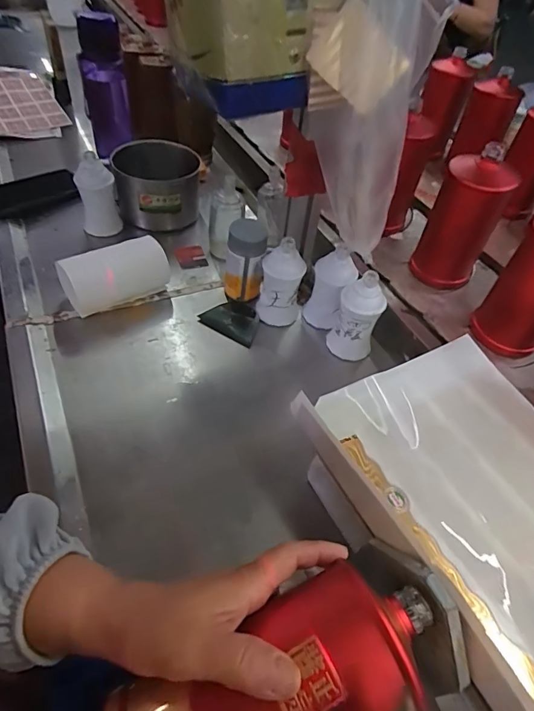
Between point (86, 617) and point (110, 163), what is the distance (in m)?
0.634

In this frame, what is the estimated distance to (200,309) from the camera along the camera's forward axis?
598 millimetres

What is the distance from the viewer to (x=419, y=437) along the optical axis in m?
0.428

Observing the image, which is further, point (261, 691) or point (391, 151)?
point (391, 151)

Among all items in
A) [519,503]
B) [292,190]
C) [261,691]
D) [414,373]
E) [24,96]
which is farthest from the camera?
[24,96]

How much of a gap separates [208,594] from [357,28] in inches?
17.64

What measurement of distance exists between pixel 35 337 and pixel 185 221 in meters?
0.314

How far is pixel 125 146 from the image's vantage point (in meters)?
0.694

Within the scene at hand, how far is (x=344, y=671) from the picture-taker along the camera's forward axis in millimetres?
234

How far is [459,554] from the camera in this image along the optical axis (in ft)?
1.184

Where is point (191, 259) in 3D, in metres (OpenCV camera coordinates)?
(-0.118, -0.150, 0.671)

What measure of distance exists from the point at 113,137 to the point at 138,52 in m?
0.160

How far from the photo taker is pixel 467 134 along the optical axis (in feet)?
2.765

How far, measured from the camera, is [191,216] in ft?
2.340

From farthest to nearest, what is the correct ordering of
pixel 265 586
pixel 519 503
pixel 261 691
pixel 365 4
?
pixel 519 503 > pixel 365 4 > pixel 265 586 > pixel 261 691

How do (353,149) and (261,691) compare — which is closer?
(261,691)

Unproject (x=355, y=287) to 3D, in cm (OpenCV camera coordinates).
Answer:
(10.6, -8.2, 51.4)

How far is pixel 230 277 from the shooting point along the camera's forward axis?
1.925 ft

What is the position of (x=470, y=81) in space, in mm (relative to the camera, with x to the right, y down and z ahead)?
(381, -512, 799)

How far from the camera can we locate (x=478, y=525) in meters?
0.379

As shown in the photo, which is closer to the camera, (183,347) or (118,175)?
(183,347)

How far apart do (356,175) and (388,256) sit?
10.66 inches

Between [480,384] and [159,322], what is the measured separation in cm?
40.2
